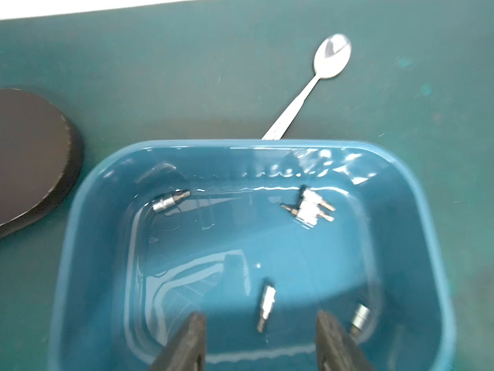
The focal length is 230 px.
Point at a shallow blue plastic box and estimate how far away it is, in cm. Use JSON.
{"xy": [148, 267], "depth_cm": 19.2}
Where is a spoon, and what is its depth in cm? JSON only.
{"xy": [333, 53], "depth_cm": 26.2}
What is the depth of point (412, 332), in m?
0.17
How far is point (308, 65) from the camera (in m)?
0.27
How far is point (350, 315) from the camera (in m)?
0.20
